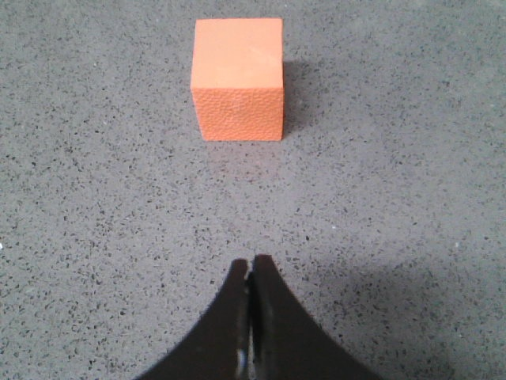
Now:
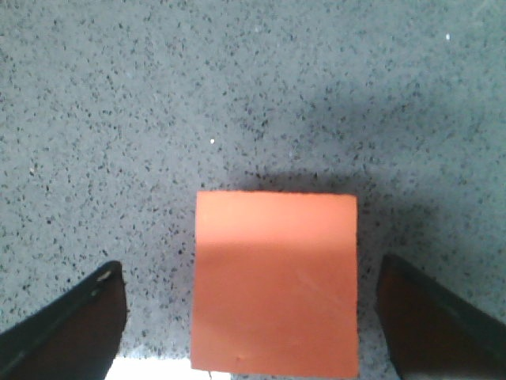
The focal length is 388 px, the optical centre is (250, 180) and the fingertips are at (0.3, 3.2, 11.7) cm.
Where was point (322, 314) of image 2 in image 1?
[263, 63]
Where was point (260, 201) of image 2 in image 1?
[230, 22]
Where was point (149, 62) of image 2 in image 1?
[170, 14]
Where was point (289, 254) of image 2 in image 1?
[245, 41]
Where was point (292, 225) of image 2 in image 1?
[247, 30]
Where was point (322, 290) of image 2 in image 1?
[263, 53]
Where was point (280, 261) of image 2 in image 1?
[240, 44]
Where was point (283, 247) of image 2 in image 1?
[241, 38]
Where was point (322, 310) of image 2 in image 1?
[263, 61]
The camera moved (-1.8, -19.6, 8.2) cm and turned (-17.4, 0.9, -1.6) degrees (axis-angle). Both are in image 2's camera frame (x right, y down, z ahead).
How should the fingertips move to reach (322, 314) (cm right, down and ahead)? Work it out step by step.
Match in image 1: (263, 63)
Lens distortion: small
Corrected for the turn = (263, 63) rotated by (17.4, -0.9, 1.6) degrees = (264, -83)
Parallax in y = -83 - 314 = -397 px
Pixels from centre = -83 - 180 = -263 px
Depth = (focal length × move down - pixels from centre × move ahead) / parallax = (388 × (-19.6) - (-263) × 8.2) / (-397) = (-7604.8 - (-2156.6)) / (-397) = -5448.2 / (-397) = 13.7 cm
Right of the camera = (x - centre x) × depth / focal length = (322 - 250) × 13.7 / 388 = 2.5 cm
Down from the camera = (y - centre y) × depth / focal length = (314 - 180) × 13.7 / 388 = 4.7 cm
Offset = (right, down, depth) - fingertips = (2.5, 4.7, 13.7) - (0.3, 3.2, 11.7) = (2.2, 1.5, 2.0) cm
Would the fingertips close on that exact spot? no
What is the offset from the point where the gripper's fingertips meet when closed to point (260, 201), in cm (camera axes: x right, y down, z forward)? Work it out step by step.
Match in image 1: (230, 22)
Lens distortion: small
Corrected for the turn = (230, 22) rotated by (17.4, -0.9, 1.6) degrees = (226, -141)
Parallax in y = -141 - 201 = -342 px
Pixels from centre = -141 - 180 = -321 px
Depth = (focal length × move down - pixels from centre × move ahead) / parallax = (388 × (-19.6) - (-321) × 8.2) / (-342) = (-7604.8 - (-2632.2)) / (-342) = -4972.6 / (-342) = 14.5 cm
Right of the camera = (x - centre x) × depth / focal length = (260 - 250) × 14.5 / 388 = 0.4 cm
Down from the camera = (y - centre y) × depth / focal length = (201 - 180) × 14.5 / 388 = 0.8 cm
Offset = (right, down, depth) - fingertips = (0.4, 0.8, 14.5) - (0.3, 3.2, 11.7) = (0.1, -2.4, 2.8) cm
Would the fingertips close on that exact spot? no
